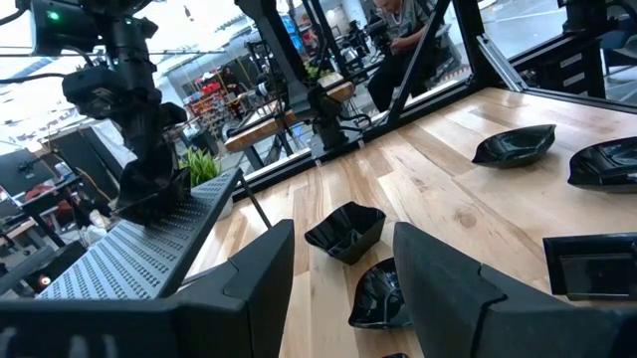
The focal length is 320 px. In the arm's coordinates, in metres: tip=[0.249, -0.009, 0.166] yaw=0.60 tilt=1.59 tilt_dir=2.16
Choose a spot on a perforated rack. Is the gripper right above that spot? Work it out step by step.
Perforated rack: at (133, 268)
Spot straight below the gripper: below the picture
Gap right in the picture ~ -0.238 m
Gap up in the picture ~ 0.180 m
Picture right, in the arm's axes = (cos(yaw), sin(yaw)) = (cos(0.60), sin(0.60)) = (0.825, 0.565)
Picture up, in the arm's axes = (-sin(yaw), cos(yaw)) = (-0.565, 0.825)
Move = gap right * picture right + gap up * picture up = -0.238 * (0.825, 0.565) + 0.180 * (-0.565, 0.825) = (-0.298, 0.014) m
New position = tip + move = (0.249, -0.009) + (-0.298, 0.014) = (-0.049, 0.005) m
Distance to move = sqrt((-0.298)**2 + 0.014**2) = 0.298 m
Lined up (within 0.02 m)? 0.298 >= 0.02, so no
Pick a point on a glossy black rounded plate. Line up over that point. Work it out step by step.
Glossy black rounded plate: at (516, 147)
Spot straight below the gripper: below the picture
Gap right in the picture ~ 0.203 m
Gap up in the picture ~ 0.312 m
Picture right, in the arm's axes = (cos(yaw), sin(yaw)) = (cos(0.60), sin(0.60)) = (0.825, 0.565)
Picture up, in the arm's axes = (-sin(yaw), cos(yaw)) = (-0.565, 0.825)
Move = gap right * picture right + gap up * picture up = 0.203 * (0.825, 0.565) + 0.312 * (-0.565, 0.825) = (-0.009, 0.372) m
New position = tip + move = (0.249, -0.009) + (-0.009, 0.372) = (0.240, 0.363) m
Distance to move = sqrt((-0.009)**2 + 0.372**2) = 0.372 m
Already lined up (within 0.02 m)? 0.372 >= 0.02, so no
